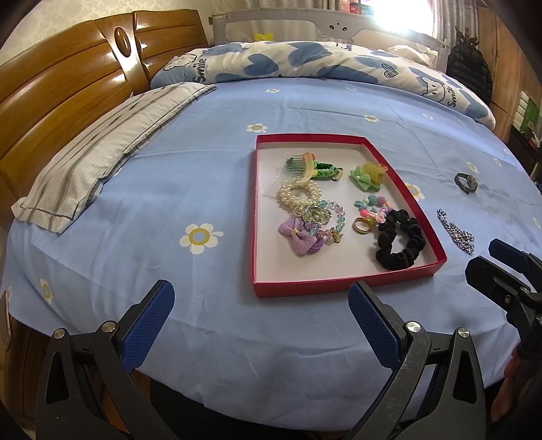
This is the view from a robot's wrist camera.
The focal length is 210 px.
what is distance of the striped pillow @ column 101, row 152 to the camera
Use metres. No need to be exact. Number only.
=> 0.35
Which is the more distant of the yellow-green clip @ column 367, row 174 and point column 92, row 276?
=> yellow-green clip @ column 367, row 174
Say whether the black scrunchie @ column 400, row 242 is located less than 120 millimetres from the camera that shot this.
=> No.
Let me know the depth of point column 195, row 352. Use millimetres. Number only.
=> 154
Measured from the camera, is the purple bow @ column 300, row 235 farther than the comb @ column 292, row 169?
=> No.
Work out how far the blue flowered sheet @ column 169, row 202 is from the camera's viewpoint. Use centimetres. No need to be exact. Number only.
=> 28
